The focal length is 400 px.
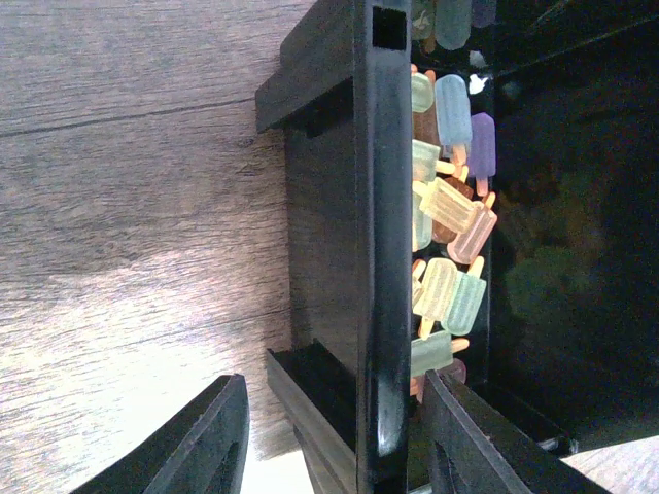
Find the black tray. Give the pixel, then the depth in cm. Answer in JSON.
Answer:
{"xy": [376, 207], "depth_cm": 7.6}

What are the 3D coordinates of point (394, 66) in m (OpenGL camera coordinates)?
(0.011, 0.034, -0.075)

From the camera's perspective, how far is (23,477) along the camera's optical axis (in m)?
0.122

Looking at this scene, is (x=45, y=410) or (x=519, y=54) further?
(x=519, y=54)

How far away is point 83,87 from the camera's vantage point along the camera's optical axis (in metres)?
0.118

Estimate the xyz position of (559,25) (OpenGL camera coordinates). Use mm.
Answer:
(73, 73, -129)

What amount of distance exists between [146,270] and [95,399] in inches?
1.75

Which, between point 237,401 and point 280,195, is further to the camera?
point 280,195

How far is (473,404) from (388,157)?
4.8 cm

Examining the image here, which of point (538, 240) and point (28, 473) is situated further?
point (538, 240)

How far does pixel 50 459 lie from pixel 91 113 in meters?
0.107

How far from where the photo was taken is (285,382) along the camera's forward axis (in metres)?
0.128

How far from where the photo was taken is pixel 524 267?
16.9 centimetres

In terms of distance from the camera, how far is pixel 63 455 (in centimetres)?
12.6

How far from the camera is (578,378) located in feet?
0.498

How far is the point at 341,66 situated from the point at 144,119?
2.95 inches

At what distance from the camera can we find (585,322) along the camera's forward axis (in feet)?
0.485

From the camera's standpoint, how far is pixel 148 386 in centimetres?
13.4
